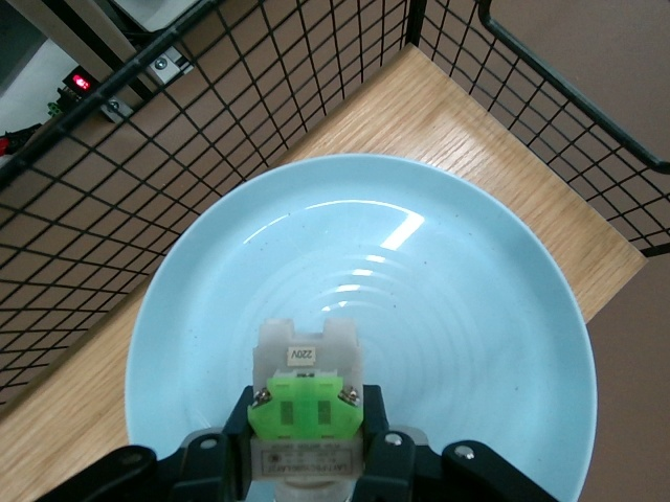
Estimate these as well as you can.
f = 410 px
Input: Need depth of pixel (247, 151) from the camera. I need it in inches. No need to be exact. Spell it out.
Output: fourteen inches
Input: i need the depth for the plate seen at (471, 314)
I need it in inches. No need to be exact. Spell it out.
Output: seven inches
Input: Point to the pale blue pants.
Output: not in frame
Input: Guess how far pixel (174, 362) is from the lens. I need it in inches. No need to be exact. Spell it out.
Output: seven inches
